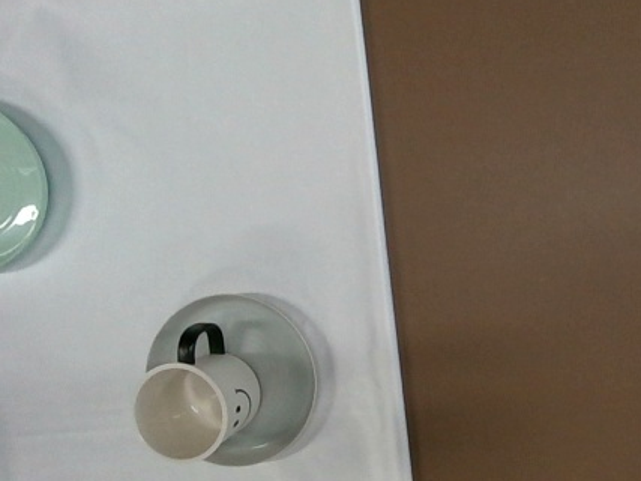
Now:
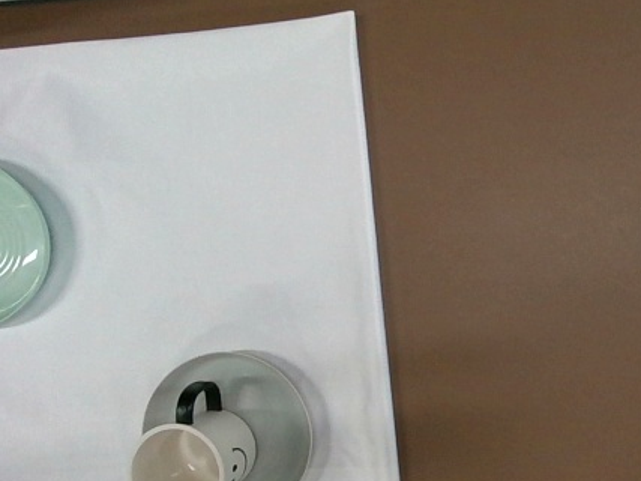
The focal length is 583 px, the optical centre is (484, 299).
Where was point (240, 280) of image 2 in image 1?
[241, 221]
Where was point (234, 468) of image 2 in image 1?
[238, 409]
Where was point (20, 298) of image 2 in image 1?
[20, 241]
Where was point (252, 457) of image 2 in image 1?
[257, 401]
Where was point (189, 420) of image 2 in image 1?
[192, 360]
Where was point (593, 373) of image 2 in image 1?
[603, 315]
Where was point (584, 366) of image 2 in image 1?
[594, 307]
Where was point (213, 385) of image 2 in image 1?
[216, 327]
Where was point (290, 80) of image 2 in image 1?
[288, 11]
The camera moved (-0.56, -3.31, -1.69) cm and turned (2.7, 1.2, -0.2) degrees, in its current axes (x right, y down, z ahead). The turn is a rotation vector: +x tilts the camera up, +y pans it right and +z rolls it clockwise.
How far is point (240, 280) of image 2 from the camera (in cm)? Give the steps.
In image 1: (241, 221)
Lens distortion: small
Corrected for the turn = (241, 221) rotated by (-2.7, -1.2, 0.2) degrees = (228, 247)
Disparity in y = 247 - 280 = -33 px
Pixels from centre = 247 - 299 = -52 px
Depth = (focal length * move down - pixels from centre * move ahead) / disparity = (583 * (-3.31) - (-52) * (-1.69)) / (-33) = (-1929.73 - 87.88) / (-33) = -2017.61 / (-33) = 61.1 cm
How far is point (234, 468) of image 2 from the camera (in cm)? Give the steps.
In image 1: (238, 409)
Lens distortion: small
Corrected for the turn = (238, 409) rotated by (-2.7, -1.2, 0.2) degrees = (220, 438)
Disparity in y = 438 - 468 = -30 px
Pixels from centre = 438 - 299 = 139 px
Depth = (focal length * move down - pixels from centre * move ahead) / disparity = (583 * (-3.31) - 139 * (-1.69)) / (-30) = (-1929.73 - (-234.91)) / (-30) = -1694.82 / (-30) = 56.5 cm
